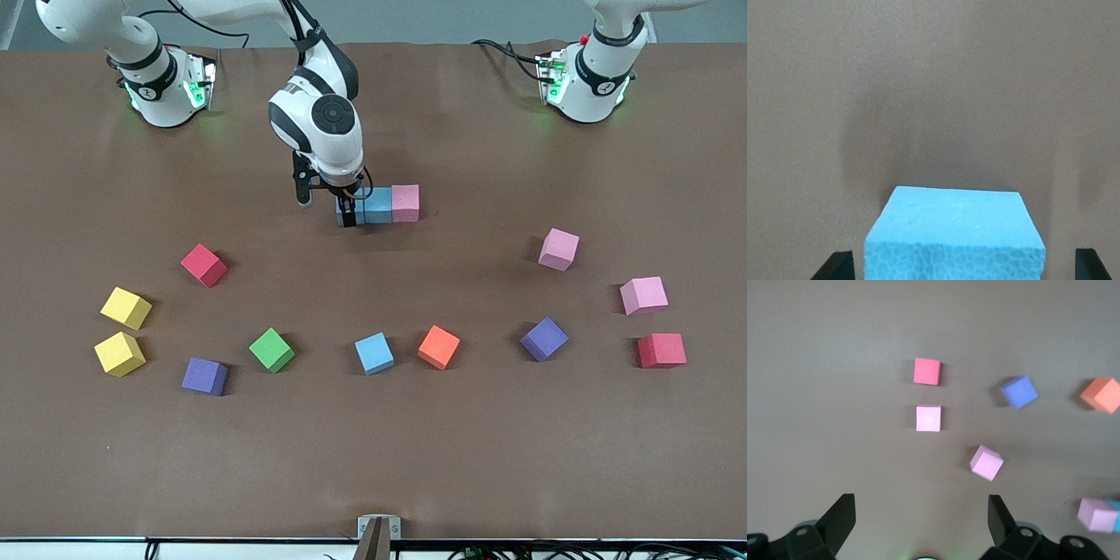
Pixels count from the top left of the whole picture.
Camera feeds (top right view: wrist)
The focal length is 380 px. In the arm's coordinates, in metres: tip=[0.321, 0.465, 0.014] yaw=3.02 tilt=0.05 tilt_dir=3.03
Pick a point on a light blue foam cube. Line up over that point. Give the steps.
Light blue foam cube: pixel (954, 266)
Spot straight below the gripper: (965, 256)
Offset right in the picture ~ -0.003 m
Offset up in the picture ~ 0.017 m (as if seen from straight overhead; perspective puts the point's pixel below the landing spot)
Picture right, in the arm's axes = (cos(yaw), sin(yaw)) = (cos(3.02), sin(3.02)) = (-0.993, 0.121)
Picture up, in the arm's axes = (-sin(yaw), cos(yaw)) = (-0.121, -0.993)
Move = offset right * picture right + offset up * picture up = -0.003 * (-0.993, 0.121) + 0.017 * (-0.121, -0.993) = (0.001, -0.017) m
Target = tip + move = (0.321, 0.465) + (0.001, -0.017) = (0.322, 0.448) m
Distance to move = sqrt(0.001**2 + (-0.017)**2) = 0.017 m
Lined up before moving (within 0.02 m)? 0.017 < 0.02, so yes
